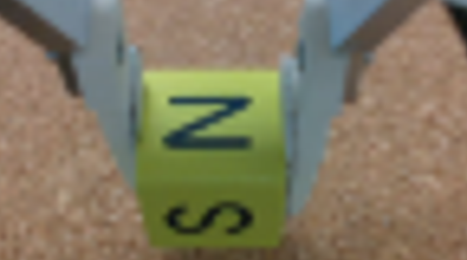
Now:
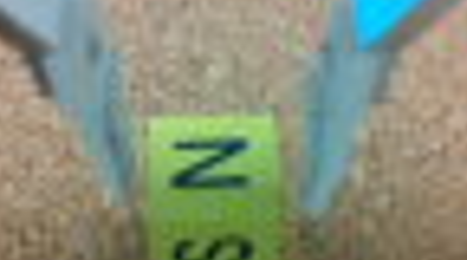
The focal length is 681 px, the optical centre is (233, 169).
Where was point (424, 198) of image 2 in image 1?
[352, 167]
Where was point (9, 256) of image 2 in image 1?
out of view
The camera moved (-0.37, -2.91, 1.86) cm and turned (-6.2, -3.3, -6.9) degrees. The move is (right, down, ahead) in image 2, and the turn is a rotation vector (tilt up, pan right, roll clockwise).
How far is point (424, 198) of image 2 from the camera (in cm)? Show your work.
Match in image 1: (352, 167)
Lens distortion: small
Without the rotation = (352, 167) rotated by (6.2, 3.3, 6.9) degrees = (397, 110)
Disparity in y = 110 − 198 = -88 px
Pixels from centre = 110 − 169 = -59 px
Depth = (focal length × move down − pixels from centre × move ahead) / disparity = (681 × (-2.91) − (-59) × 1.86) / (-88) = (-1981.71 − (-109.74)) / (-88) = -1871.97 / (-88) = 21.3 cm
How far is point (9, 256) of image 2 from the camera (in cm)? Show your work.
Match in image 1: out of view, so can't triangulate
Estimated depth ≈ 20.3 cm
